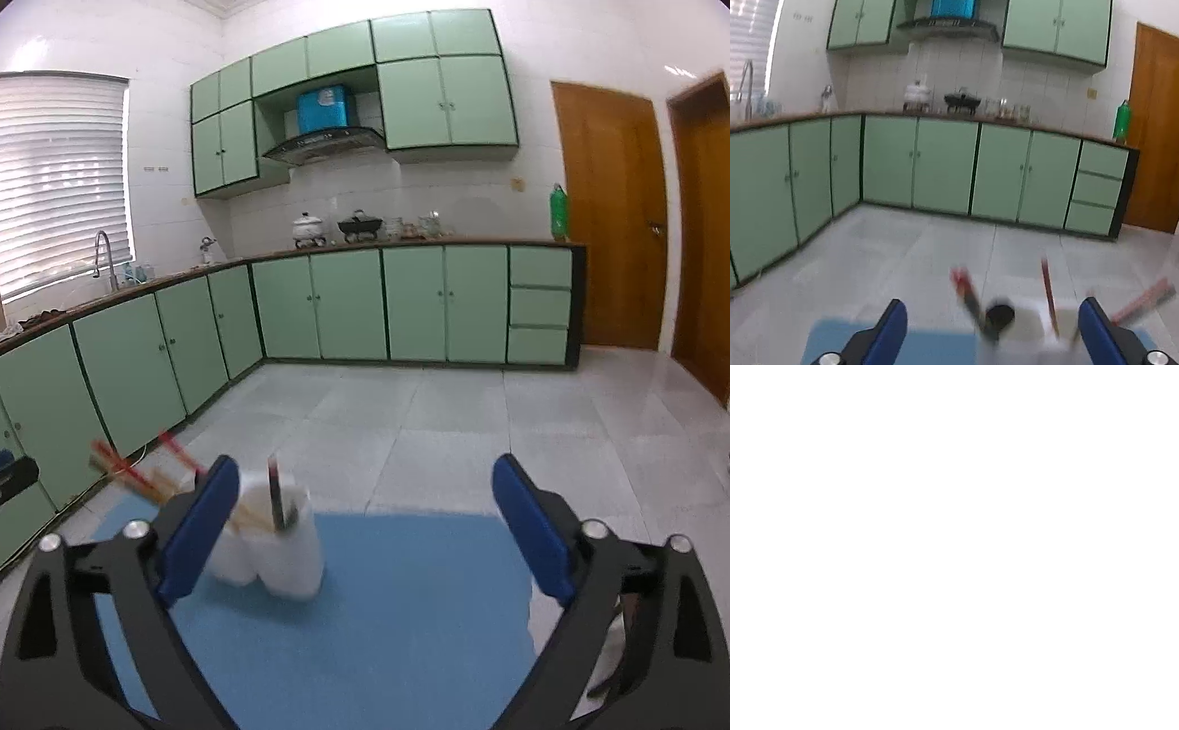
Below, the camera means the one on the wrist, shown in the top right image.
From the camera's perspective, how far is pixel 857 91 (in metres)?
2.715

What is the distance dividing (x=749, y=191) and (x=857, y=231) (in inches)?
34.26

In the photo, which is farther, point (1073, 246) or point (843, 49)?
point (843, 49)

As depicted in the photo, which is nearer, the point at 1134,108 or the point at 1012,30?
the point at 1012,30

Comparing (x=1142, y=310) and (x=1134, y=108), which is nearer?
(x=1142, y=310)

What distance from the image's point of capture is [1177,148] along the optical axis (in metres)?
2.151

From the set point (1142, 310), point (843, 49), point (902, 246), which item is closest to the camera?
point (1142, 310)

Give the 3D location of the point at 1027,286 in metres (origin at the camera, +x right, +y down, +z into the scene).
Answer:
(0.379, 0.545, 1.389)

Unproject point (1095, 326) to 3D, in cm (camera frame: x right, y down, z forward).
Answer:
(5.4, 5.4, 8.9)

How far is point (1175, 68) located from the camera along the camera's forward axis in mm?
1980

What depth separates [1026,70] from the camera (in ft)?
7.704

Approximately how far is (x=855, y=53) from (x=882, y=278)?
2140mm

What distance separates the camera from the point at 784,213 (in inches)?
54.50

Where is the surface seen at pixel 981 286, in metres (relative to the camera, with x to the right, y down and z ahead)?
(0.130, 0.530, 1.379)

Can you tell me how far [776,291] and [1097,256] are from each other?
2.020m

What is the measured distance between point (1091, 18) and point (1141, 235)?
77.60 inches

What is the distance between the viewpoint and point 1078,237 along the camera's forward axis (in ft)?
6.779

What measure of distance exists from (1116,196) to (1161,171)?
2.907 ft

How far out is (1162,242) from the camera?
2092mm

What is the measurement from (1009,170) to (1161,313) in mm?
1401

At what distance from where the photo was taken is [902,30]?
2129 mm

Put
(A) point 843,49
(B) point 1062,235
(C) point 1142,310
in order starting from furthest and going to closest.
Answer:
(A) point 843,49
(B) point 1062,235
(C) point 1142,310

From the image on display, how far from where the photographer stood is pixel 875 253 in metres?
1.611
